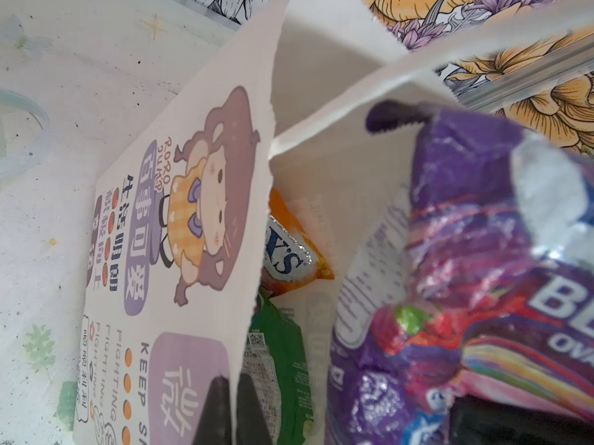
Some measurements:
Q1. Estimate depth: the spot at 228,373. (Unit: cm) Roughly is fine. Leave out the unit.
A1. 9

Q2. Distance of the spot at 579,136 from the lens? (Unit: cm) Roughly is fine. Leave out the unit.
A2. 64

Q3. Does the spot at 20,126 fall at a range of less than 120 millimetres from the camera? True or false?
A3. false

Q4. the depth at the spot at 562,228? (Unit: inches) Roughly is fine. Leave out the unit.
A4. 3

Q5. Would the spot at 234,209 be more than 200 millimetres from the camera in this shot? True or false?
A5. false

